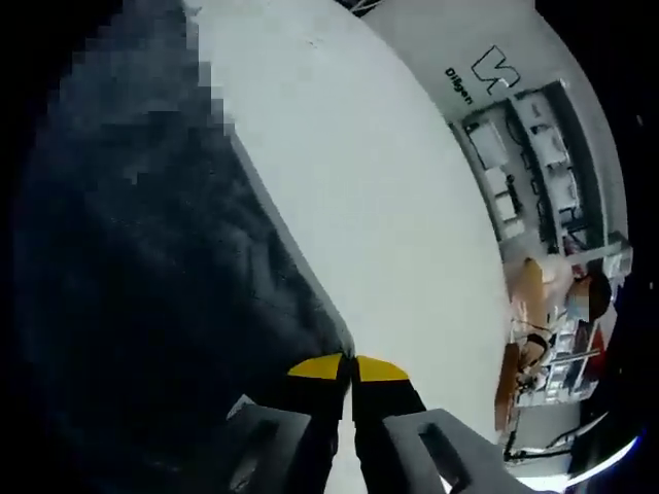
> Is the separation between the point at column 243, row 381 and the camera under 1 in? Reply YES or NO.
NO
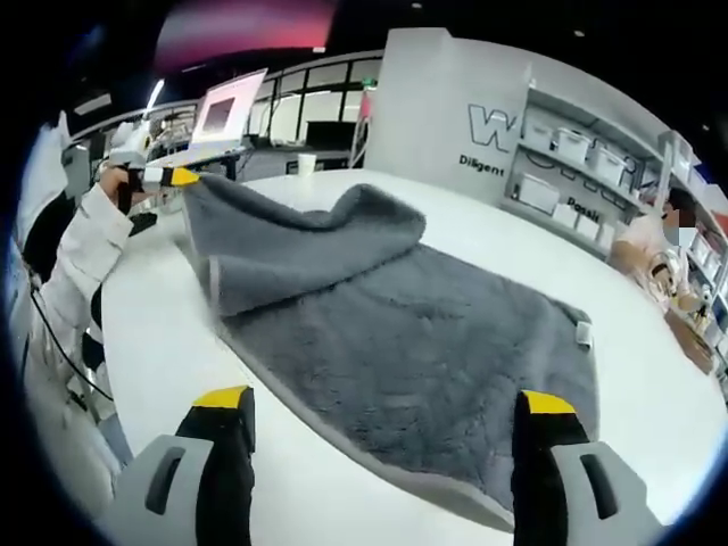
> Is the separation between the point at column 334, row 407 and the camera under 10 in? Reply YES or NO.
YES
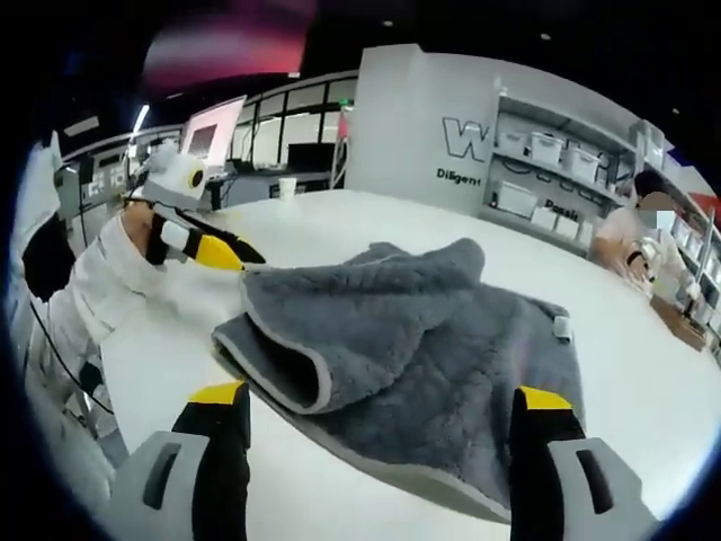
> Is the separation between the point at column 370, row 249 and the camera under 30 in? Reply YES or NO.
YES
